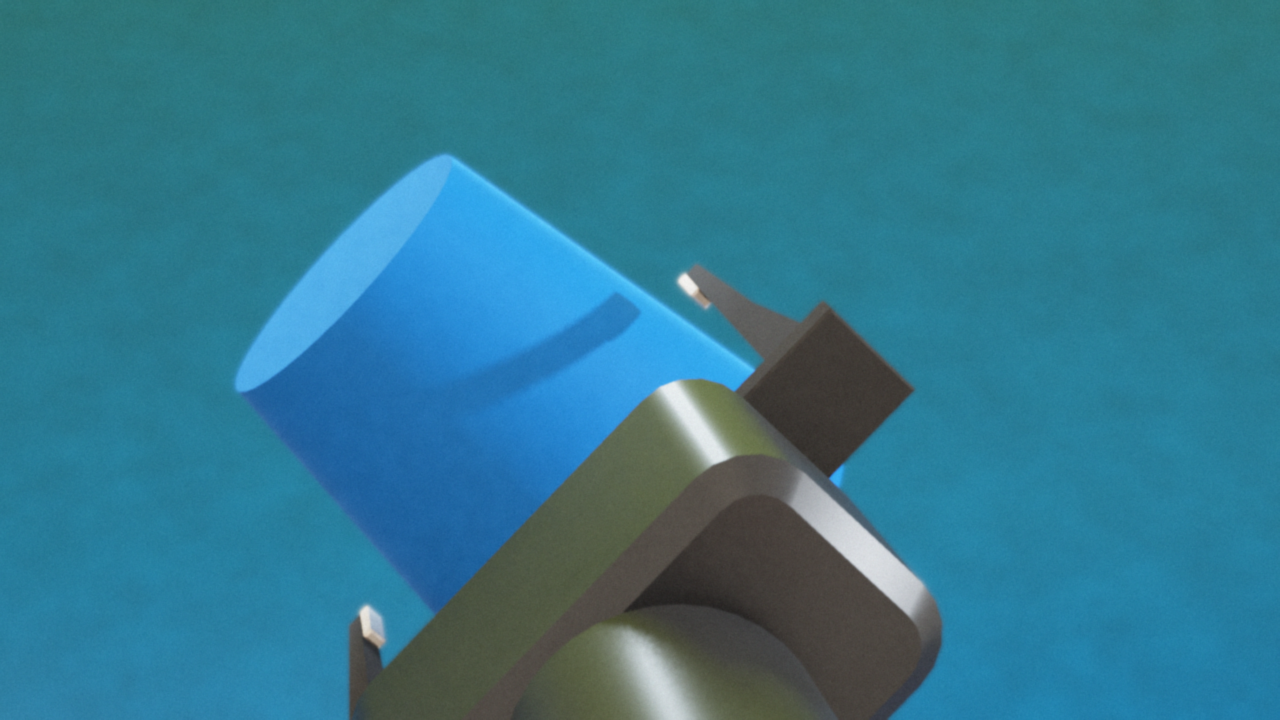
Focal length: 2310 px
how far away is the surface at x=256, y=135 from the camera in this shot
(in millimeters)
Depth: 2658 millimetres.

Who's farther from the camera here, the surface at x=362, y=449 or the surface at x=849, y=596?
The more distant is the surface at x=362, y=449.

Who is nearer to the camera, the surface at x=916, y=243 or the surface at x=767, y=352?
The nearer one is the surface at x=767, y=352.

Estimate how far from the lens the surface at x=773, y=708 is. (in millimeters)
Its depth is about 277 millimetres.

The surface at x=696, y=458 closer than 100 millimetres to the lens?
no

Not the pixel distance, the real one: how far is the surface at x=773, y=708 from the surface at x=916, y=243, in millimeters?
Estimated: 2258 millimetres.

